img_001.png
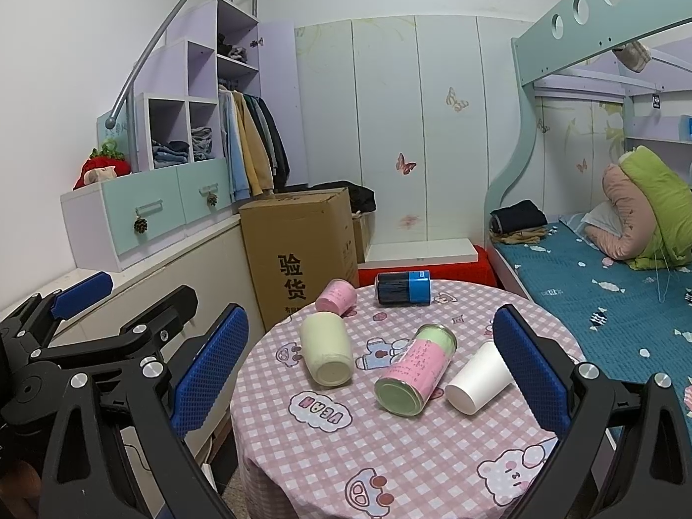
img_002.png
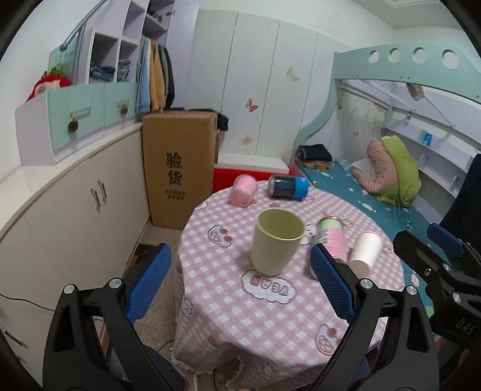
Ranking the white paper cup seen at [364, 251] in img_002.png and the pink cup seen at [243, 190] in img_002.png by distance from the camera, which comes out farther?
the pink cup
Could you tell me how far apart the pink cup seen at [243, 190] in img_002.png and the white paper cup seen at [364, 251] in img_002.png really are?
approx. 31 cm
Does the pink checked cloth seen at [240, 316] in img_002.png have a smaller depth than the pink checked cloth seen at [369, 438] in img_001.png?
yes
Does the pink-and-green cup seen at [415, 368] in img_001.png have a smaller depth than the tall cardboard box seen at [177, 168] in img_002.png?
yes
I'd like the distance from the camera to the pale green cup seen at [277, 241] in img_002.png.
approx. 24 cm
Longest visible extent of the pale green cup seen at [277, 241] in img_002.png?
approx. 12 cm
